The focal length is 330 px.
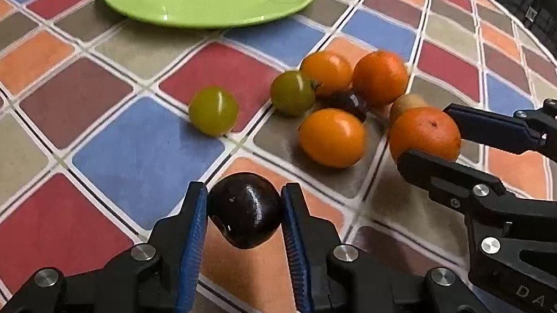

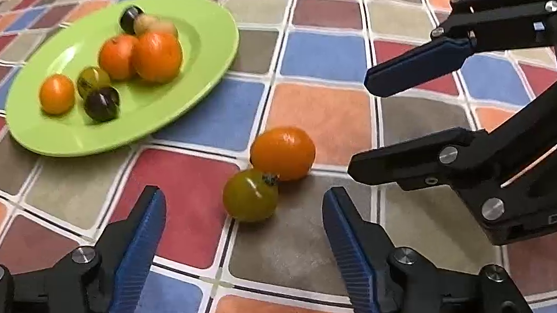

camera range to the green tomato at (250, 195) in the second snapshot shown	153mm
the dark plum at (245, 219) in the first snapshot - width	26mm
